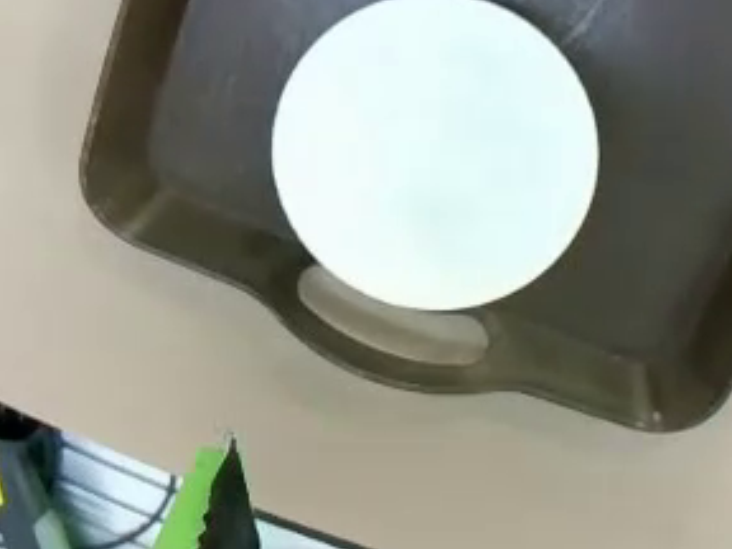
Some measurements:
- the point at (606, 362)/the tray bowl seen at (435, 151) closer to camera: the tray bowl seen at (435, 151)
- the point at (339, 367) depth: 41.4 cm
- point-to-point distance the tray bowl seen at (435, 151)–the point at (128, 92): 13.5 cm
